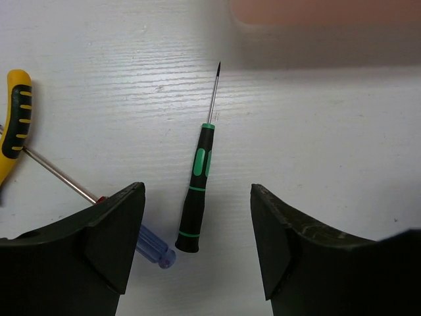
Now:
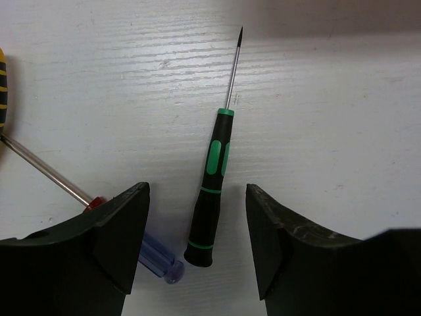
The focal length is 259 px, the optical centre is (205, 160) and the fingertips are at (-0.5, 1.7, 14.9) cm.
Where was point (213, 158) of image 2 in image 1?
[198, 163]
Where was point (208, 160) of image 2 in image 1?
[194, 164]
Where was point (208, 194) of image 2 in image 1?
[195, 192]
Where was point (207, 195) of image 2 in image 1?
[194, 193]
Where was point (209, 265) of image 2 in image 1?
[196, 251]
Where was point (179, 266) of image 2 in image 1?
[171, 254]
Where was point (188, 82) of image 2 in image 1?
[178, 103]
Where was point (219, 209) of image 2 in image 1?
[204, 204]
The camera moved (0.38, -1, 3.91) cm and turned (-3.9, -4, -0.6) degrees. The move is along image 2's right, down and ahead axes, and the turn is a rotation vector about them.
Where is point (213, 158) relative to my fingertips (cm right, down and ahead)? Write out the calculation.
Match in image 1: (198, 163)
Lens distortion: small
Without the rotation = (198, 163) rotated by (3.9, 4, 0.6) degrees = (216, 145)
Shift in y = 145 - 158 = -13 px
Pixels from centre = 145 - 160 = -15 px
Depth = (focal length * move down - pixels from centre * move ahead) / shift = (259 * (-1) - (-15) * 3.91) / (-13) = (-259 - (-58.65)) / (-13) = -200.35 / (-13) = 15.4 cm
Right of the camera = (x - centre x) * depth / focal length = (213 - 205) * 15.4 / 259 = 0.5 cm
Down from the camera = (y - centre y) * depth / focal length = (158 - 160) * 15.4 / 259 = -0.1 cm
Offset = (right, down, depth) - fingertips = (0.5, -0.1, 15.4) - (-0.5, 1.7, 14.9) = (1.0, -1.8, 0.5) cm
Between the fingers? no
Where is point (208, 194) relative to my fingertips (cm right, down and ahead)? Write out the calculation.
Match in image 1: (195, 192)
Lens distortion: small
Without the rotation = (195, 192) rotated by (3.9, 4, 0.6) degrees = (213, 174)
Shift in y = 174 - 194 = -20 px
Pixels from centre = 174 - 160 = 14 px
Depth = (focal length * move down - pixels from centre * move ahead) / shift = (259 * (-1) - 14 * 3.91) / (-20) = (-259 - 54.74) / (-20) = -313.74 / (-20) = 15.7 cm
Right of the camera = (x - centre x) * depth / focal length = (208 - 205) * 15.7 / 259 = 0.2 cm
Down from the camera = (y - centre y) * depth / focal length = (194 - 160) * 15.7 / 259 = 2.1 cm
Offset = (right, down, depth) - fingertips = (0.2, 2.1, 15.7) - (-0.5, 1.7, 14.9) = (0.7, 0.4, 0.8) cm
Between the fingers? yes
